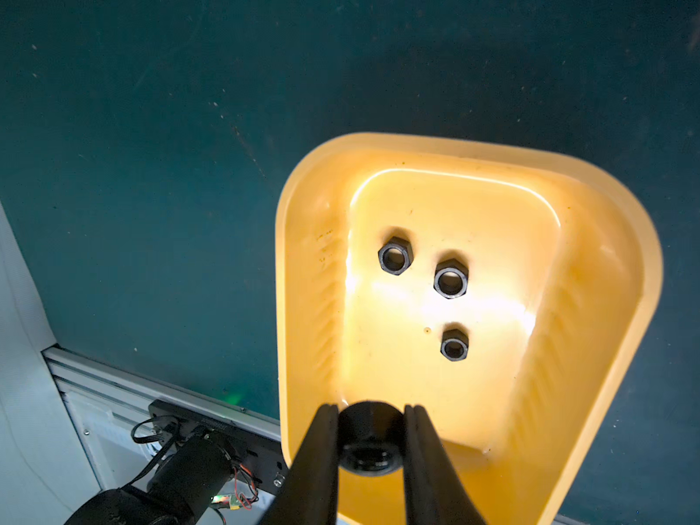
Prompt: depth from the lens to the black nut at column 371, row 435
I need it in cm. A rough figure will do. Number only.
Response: 7

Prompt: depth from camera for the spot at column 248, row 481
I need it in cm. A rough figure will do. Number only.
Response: 34

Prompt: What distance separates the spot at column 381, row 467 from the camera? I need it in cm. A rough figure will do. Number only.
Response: 8

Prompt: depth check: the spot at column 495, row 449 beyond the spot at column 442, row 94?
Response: Yes

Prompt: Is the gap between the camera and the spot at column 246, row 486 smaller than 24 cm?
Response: No

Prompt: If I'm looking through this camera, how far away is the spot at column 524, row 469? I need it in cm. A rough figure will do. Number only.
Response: 18

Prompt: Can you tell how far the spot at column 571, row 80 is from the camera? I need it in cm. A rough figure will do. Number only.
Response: 14

